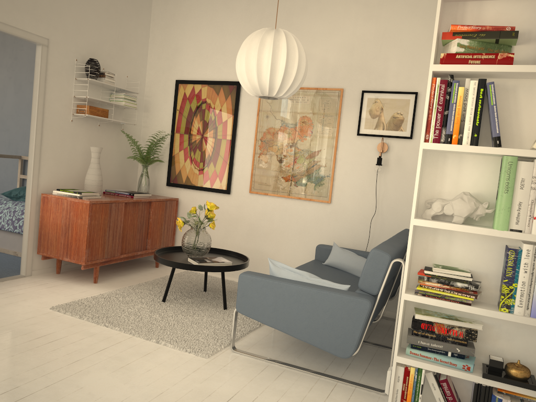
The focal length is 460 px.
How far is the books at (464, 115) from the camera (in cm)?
218.4
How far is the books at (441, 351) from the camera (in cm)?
225.3
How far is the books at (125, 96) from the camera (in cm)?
469.6
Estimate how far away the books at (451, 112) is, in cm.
219.5
